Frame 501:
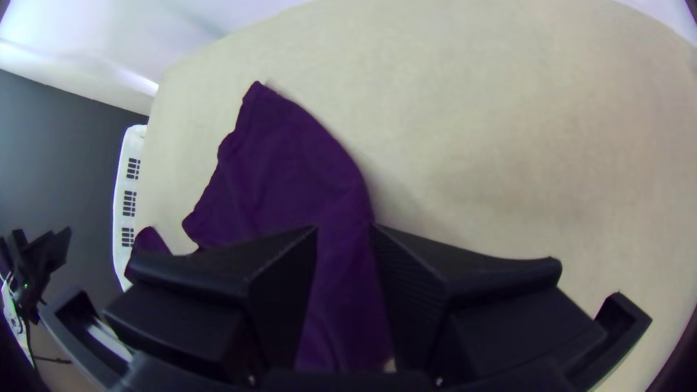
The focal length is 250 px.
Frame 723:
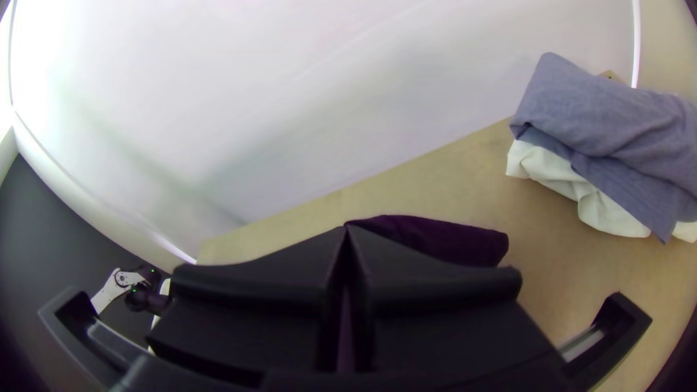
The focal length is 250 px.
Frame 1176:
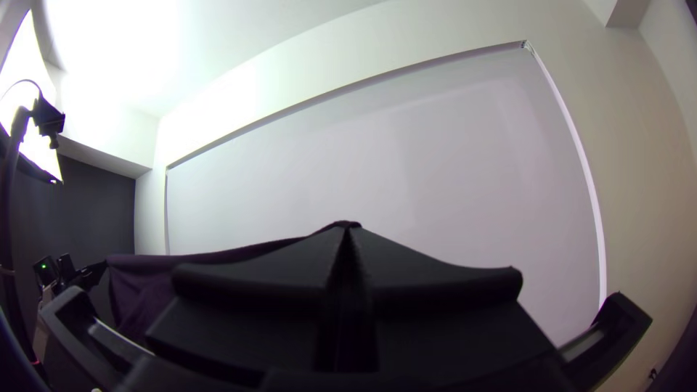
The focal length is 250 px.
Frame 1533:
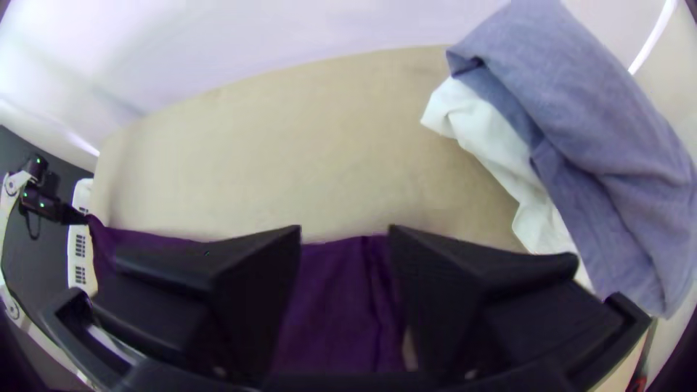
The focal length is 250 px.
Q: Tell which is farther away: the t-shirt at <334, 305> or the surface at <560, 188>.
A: t-shirt at <334, 305>
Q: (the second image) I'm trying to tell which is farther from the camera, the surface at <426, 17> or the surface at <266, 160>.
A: surface at <266, 160>
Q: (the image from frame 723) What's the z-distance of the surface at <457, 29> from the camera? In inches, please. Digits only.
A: 12.9
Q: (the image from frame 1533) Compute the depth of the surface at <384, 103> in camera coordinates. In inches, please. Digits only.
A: 9.8
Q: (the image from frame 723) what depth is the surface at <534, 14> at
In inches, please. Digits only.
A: 11.0
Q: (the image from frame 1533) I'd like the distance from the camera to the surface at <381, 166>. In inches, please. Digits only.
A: 9.0
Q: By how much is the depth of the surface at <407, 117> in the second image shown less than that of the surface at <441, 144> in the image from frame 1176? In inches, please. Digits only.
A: 9.9
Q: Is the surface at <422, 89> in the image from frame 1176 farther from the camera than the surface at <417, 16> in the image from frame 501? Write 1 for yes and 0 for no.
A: 1
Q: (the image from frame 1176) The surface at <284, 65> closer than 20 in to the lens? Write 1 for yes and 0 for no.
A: 0
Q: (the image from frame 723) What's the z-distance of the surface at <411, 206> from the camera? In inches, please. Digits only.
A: 14.6
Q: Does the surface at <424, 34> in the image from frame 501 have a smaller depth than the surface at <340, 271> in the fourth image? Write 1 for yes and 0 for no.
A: 1
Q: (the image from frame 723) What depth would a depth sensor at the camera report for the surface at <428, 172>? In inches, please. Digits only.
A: 15.2
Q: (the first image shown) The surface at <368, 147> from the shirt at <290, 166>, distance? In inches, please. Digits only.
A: 2.5
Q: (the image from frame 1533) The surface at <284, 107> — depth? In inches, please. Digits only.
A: 11.1
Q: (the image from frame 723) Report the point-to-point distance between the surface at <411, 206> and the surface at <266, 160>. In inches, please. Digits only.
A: 13.6
